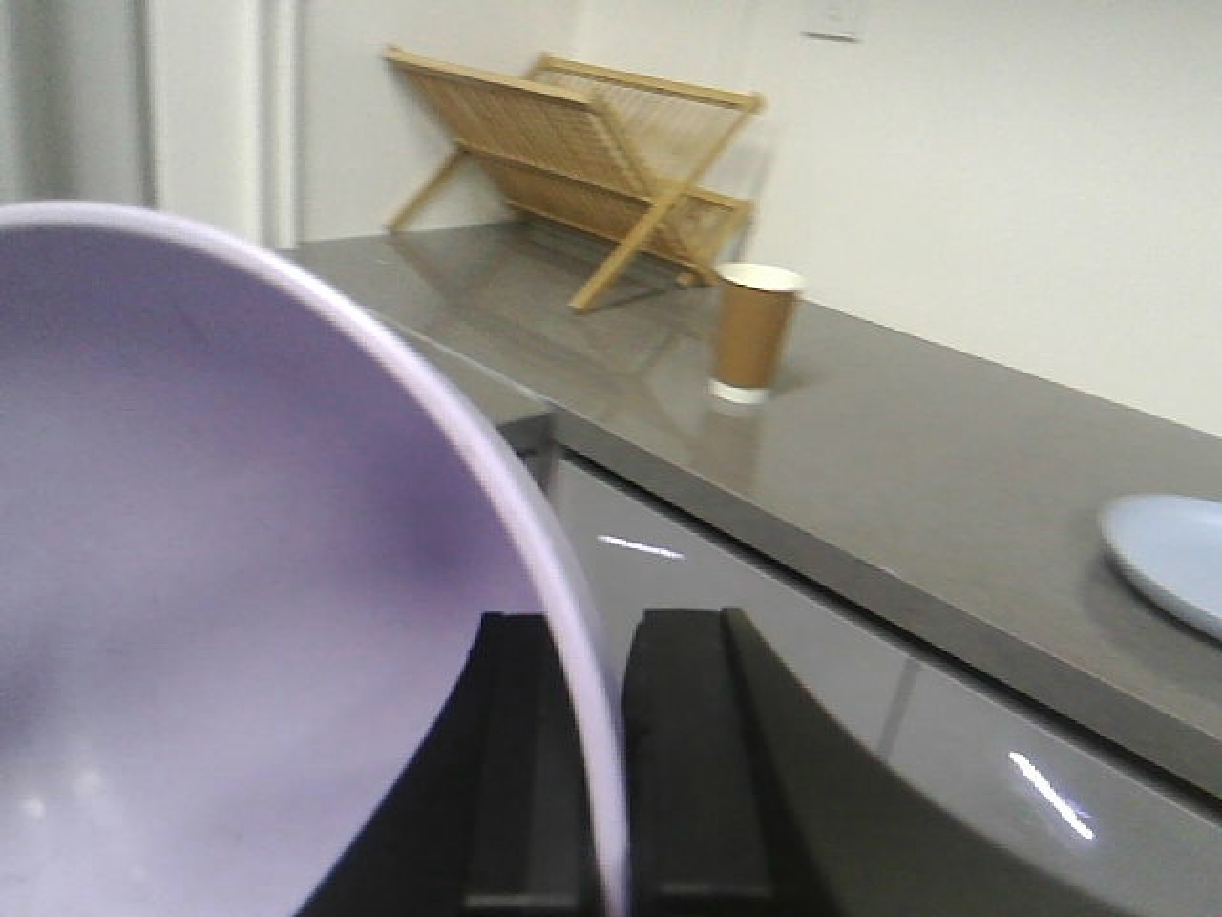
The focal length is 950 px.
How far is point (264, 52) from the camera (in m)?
1.24
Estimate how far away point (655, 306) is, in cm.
129.5
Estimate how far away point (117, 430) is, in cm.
14.9
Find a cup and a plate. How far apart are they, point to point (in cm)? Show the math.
Cup: at (757, 291), depth: about 95.1 cm
Plate: at (1165, 535), depth: about 81.1 cm
Difference in the image plane: about 39.6 cm
Depth difference = 95.1 - 81.1 = 14.0 cm
Straight-line distance = sqrt(difference in the image plane^2 + depth difference^2) = sqrt(39.6^2 + 14.0^2) = 42.0 cm
